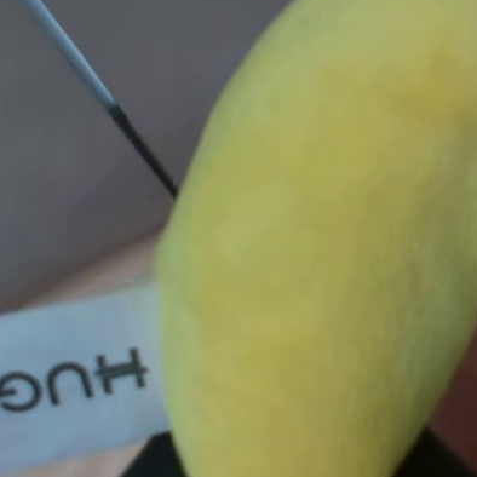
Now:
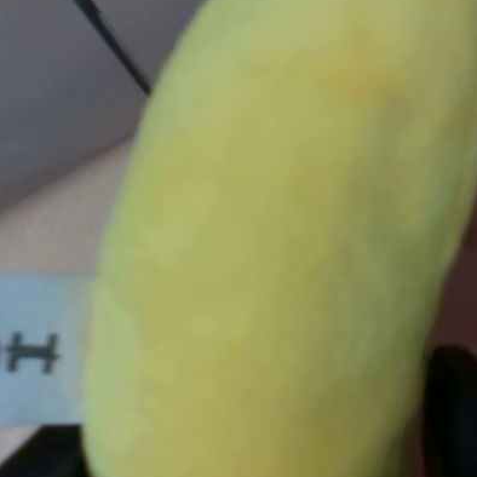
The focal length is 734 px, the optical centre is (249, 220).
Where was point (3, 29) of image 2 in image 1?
[48, 141]
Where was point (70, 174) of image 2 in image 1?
[100, 265]
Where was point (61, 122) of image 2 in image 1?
[93, 218]
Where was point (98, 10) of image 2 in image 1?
[131, 123]
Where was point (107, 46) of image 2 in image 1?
[137, 152]
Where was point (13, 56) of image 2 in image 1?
[55, 162]
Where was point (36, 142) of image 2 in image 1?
[71, 235]
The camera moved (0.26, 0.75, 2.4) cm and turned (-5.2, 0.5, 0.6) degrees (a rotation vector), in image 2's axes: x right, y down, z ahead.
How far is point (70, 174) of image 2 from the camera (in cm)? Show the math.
Same point in image 1: (100, 265)
Lens distortion: small
Without the rotation = (100, 265) rotated by (5.2, -0.5, -0.6) degrees = (94, 200)
Shift in y = 200 − 174 = 26 px
Pixels from centre = 200 − 220 = -20 px
Depth = (focal length × move down − pixels from centre × move ahead) / shift = (734 × 0.75 − (-20) × 2.4) / 26 = (550.5 − (-48)) / 26 = 598.5 / 26 = 23.0 cm
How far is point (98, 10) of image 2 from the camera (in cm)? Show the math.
Same point in image 1: (131, 123)
Lens distortion: small
Without the rotation = (131, 123) rotated by (5.2, -0.5, -0.6) degrees = (121, 55)
Shift in y = 55 − 10 = 45 px
Pixels from centre = 55 − 220 = -165 px
Depth = (focal length × move down − pixels from centre × move ahead) / shift = (734 × 0.75 − (-165) × 2.4) / 45 = (550.5 − (-396)) / 45 = 946.5 / 45 = 21.0 cm
